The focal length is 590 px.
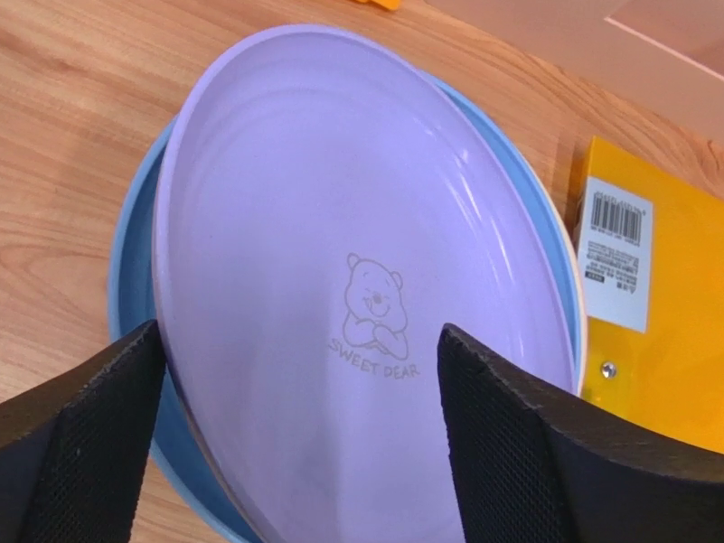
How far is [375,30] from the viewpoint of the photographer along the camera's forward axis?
0.30 metres

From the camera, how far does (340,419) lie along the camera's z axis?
0.17 m

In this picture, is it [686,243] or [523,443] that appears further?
[686,243]

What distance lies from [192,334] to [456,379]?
64mm

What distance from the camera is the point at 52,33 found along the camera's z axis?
23.6 cm

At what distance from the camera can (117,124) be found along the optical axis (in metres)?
0.24

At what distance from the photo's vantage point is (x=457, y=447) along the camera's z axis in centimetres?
13.0

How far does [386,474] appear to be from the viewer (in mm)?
174

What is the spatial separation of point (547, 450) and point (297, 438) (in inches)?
3.50

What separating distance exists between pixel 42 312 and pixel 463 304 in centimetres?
16.0

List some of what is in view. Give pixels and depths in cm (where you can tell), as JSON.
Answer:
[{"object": "blue plate", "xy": [132, 285]}, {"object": "lavender plate", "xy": [356, 297], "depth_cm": 18.8}]

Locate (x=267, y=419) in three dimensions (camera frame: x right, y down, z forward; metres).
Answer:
(-0.025, 0.039, 0.154)

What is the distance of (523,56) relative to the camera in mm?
329

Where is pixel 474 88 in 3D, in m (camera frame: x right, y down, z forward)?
(0.058, -0.096, 0.313)

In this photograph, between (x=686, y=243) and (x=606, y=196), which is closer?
(x=606, y=196)

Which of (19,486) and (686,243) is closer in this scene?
(19,486)

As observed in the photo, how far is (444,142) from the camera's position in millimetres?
219
